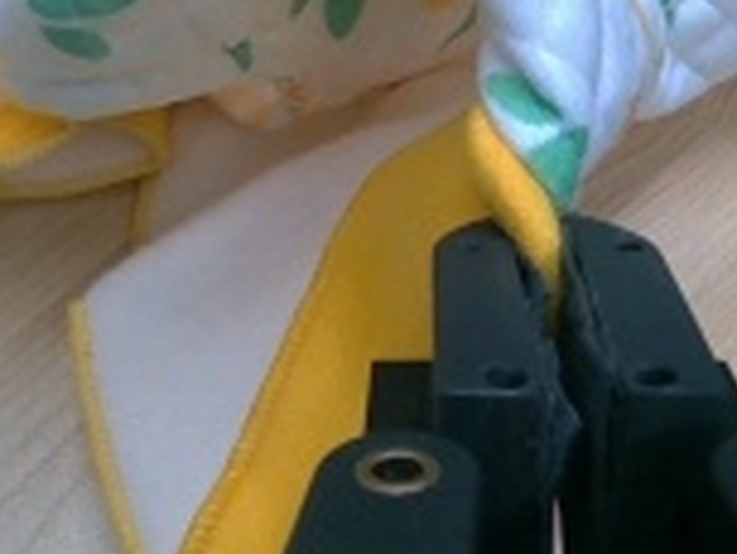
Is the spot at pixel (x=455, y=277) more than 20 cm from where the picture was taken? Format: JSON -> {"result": false}
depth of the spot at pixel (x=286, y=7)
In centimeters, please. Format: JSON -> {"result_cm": 15.3}
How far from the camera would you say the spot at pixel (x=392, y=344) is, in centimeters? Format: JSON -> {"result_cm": 13.7}
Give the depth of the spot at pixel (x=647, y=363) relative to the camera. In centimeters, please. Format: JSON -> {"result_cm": 7.9}
